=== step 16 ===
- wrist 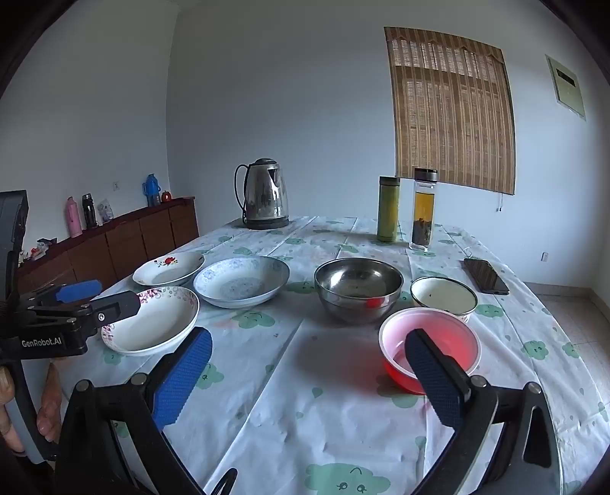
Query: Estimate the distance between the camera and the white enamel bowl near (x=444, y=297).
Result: 33.3 cm.
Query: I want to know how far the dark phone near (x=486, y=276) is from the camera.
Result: 40.8 cm.
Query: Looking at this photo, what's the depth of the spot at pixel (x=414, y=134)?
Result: 159.7 cm.
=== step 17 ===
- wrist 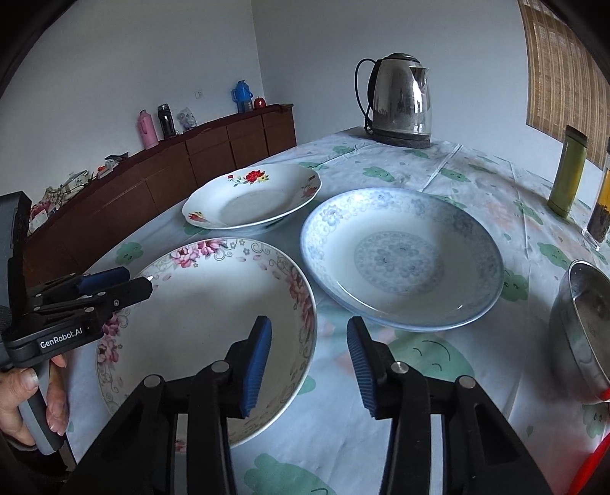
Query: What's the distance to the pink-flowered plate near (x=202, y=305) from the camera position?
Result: 17.8 cm.
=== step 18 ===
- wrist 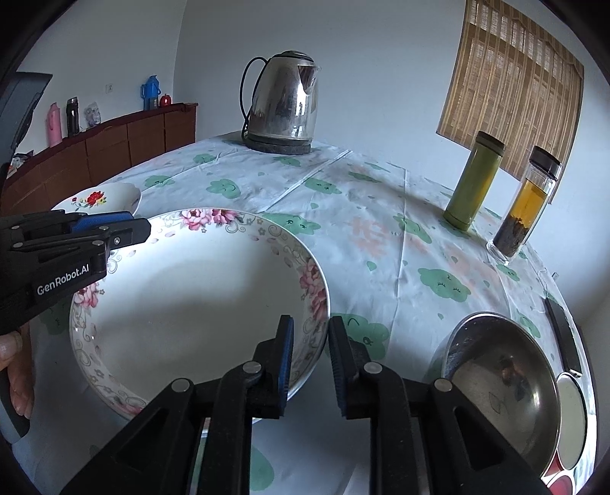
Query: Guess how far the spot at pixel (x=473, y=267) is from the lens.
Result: 27.1 cm.
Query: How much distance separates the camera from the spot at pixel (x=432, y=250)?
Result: 27.7 cm.
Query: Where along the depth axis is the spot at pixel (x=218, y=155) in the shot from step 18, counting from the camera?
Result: 41.2 cm.
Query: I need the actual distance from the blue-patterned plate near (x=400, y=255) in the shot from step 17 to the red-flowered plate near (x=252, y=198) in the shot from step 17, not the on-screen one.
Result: 21.1 cm.
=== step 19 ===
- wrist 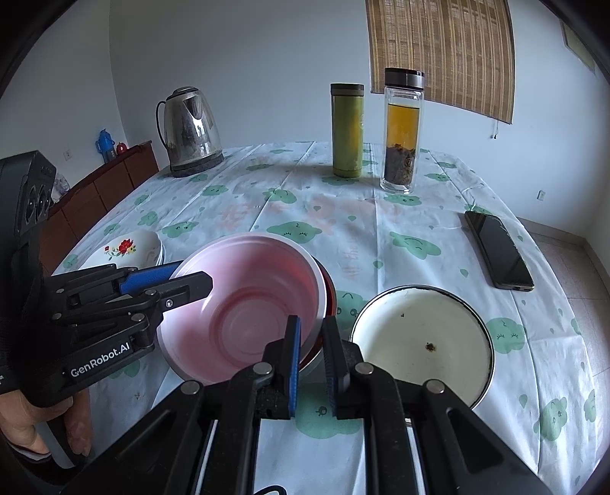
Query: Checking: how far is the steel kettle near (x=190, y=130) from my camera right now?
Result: 48.1 cm.
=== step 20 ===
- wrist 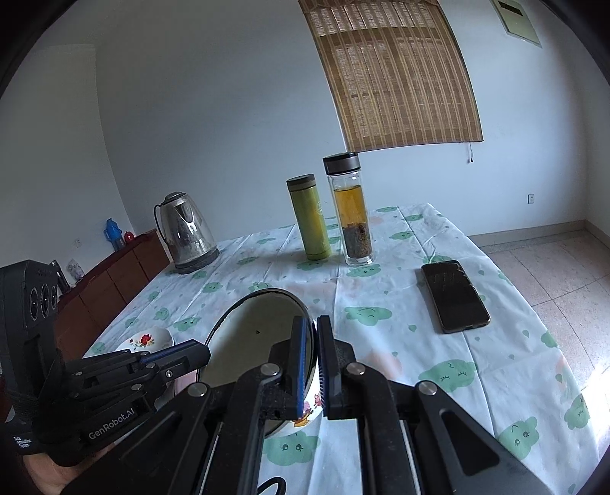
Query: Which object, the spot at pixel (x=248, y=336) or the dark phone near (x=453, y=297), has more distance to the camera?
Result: The dark phone near (x=453, y=297).
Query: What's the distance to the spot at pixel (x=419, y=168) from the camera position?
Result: 155.5 cm.
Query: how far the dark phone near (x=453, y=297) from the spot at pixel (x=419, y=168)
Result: 161.3 cm.
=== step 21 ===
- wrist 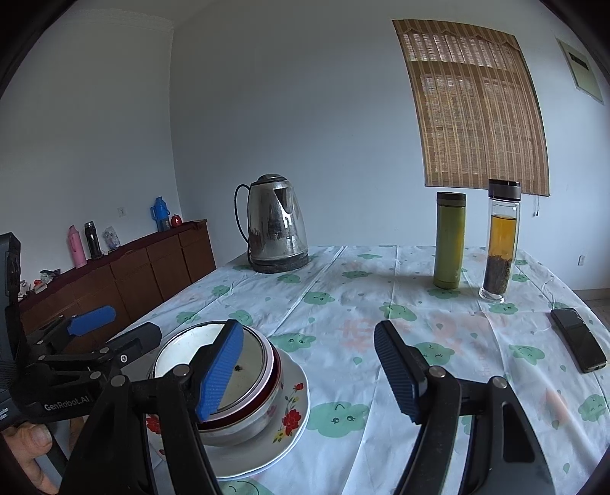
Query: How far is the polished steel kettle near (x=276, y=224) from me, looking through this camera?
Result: 58.4 cm.
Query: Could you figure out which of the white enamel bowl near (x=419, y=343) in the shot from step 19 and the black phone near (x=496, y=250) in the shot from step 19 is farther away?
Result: The black phone.
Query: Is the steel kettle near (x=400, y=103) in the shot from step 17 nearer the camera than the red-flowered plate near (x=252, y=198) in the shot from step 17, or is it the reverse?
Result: The red-flowered plate.
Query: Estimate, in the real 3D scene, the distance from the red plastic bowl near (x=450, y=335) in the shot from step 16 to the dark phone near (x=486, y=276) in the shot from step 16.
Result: 29.4 cm.
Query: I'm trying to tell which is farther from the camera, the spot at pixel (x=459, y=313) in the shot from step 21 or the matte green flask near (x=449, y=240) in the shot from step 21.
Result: The matte green flask near (x=449, y=240) in the shot from step 21.
